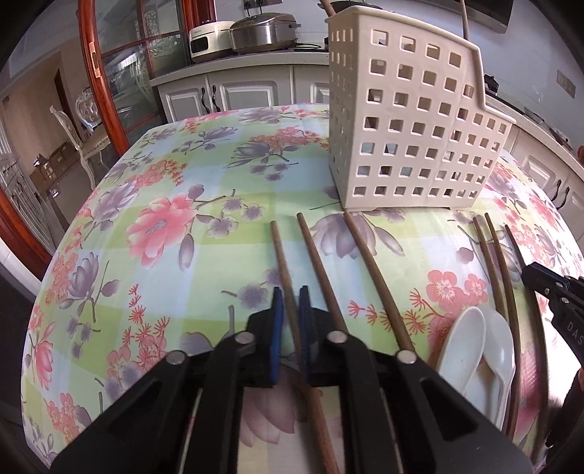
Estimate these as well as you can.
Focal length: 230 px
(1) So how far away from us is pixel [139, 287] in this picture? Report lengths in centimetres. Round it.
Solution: 14
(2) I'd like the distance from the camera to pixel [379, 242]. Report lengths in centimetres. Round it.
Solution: 16
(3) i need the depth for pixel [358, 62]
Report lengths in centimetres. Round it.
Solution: 9
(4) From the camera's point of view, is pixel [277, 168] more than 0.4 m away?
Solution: No
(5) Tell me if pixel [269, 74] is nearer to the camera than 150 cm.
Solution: Yes
